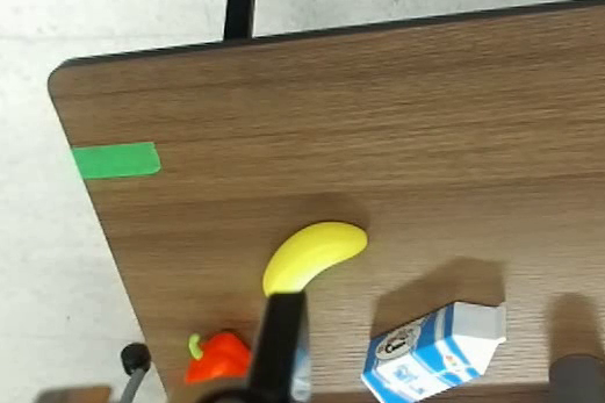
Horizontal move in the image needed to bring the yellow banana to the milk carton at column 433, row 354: right.
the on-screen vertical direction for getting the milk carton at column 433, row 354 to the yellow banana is up
